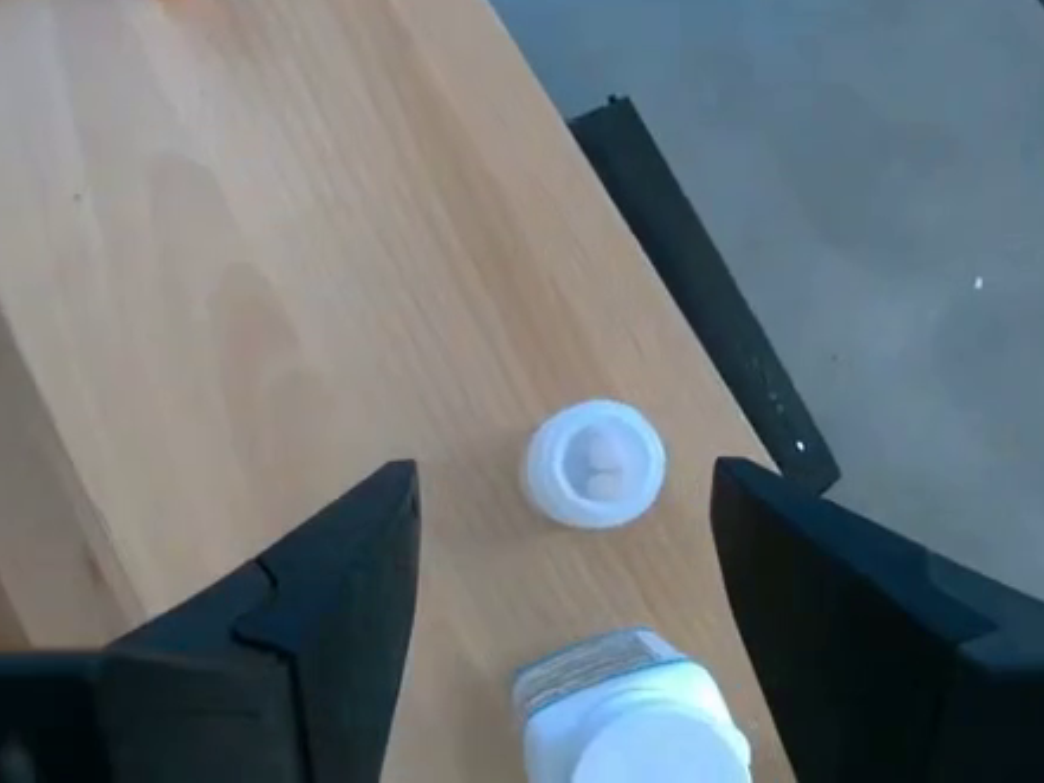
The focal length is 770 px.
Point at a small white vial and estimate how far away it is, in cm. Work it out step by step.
Location: (593, 464)
Opposite edges: (594, 400), (594, 528)
Apparent size = 528 - 400 = 128 px
Actual size ~ 3.2 cm
Depth = focal length * actual size / apparent size = 770 * 3.2 / 128 = 19.2 cm
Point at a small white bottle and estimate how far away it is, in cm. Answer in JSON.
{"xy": [619, 703], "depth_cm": 16.2}
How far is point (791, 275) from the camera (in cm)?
132.4
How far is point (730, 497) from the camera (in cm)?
9.9
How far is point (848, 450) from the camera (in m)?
1.278
